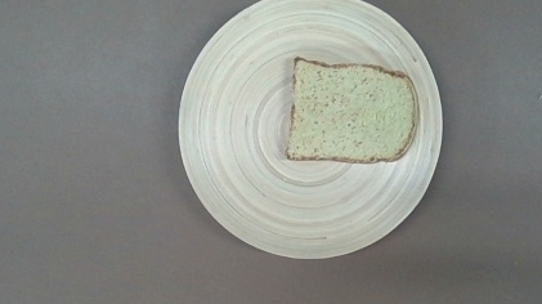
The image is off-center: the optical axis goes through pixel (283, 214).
Roughly where is the slice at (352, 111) relative to the camera, in mm? Use x right, y up, z backward for the axes and give x, y, z.
(78, 117, -570)

